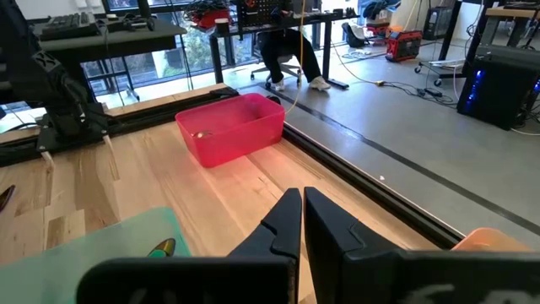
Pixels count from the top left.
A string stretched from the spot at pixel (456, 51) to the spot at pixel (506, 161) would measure 2.15 meters.
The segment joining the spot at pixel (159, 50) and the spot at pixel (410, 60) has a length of 3.98 meters.
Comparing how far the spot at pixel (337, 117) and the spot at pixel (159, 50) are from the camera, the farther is the spot at pixel (337, 117).
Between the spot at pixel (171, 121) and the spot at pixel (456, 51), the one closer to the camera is the spot at pixel (171, 121).
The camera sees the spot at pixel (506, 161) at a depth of 1.87 meters.
